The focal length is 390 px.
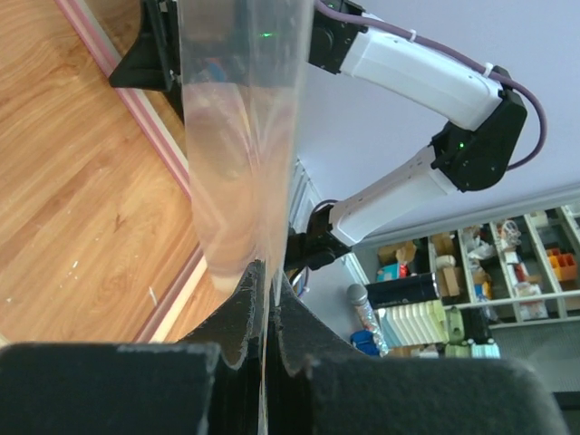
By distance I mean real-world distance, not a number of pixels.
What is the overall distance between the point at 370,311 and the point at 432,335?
1.256 metres

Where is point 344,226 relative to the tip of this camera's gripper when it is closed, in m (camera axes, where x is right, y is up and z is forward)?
(0.095, 0.005, 0.477)

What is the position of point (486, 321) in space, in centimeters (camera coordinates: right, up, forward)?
(206.1, -109.5, 421.3)

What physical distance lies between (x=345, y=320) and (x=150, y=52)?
732mm

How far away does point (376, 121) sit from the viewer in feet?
2.826

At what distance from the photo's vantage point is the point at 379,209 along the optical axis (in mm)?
594

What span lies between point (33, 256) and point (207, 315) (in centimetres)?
24.3

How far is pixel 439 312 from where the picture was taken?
2.271 m

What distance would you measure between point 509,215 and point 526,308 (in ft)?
12.899

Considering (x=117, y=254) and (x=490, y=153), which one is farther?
(x=490, y=153)

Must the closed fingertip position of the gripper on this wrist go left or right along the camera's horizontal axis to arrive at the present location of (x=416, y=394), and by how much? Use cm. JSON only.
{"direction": "right", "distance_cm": 2.0}

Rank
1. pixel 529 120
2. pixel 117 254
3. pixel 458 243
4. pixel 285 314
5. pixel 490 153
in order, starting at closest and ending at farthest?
pixel 285 314 < pixel 117 254 < pixel 490 153 < pixel 529 120 < pixel 458 243

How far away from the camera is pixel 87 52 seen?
460 millimetres

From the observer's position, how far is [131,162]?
1.576 ft

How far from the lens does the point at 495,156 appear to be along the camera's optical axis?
0.478 meters

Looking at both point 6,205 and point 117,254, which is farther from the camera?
point 117,254

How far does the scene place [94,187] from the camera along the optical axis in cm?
42.2

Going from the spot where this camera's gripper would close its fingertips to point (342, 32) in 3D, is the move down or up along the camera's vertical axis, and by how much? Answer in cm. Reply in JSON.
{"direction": "up", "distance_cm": 21.1}

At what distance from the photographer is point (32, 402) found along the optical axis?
3.0 cm

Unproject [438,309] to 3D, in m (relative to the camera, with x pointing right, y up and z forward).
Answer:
(0.826, -0.516, 2.232)

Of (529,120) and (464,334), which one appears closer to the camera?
(529,120)

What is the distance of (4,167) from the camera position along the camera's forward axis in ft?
1.117

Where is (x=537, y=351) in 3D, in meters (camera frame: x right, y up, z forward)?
(2.446, -1.324, 3.967)

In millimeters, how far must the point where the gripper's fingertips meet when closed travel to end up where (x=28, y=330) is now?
289

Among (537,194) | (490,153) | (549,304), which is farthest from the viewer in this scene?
(549,304)

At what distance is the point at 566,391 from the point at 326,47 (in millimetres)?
4395

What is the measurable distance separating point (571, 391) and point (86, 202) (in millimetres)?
4505
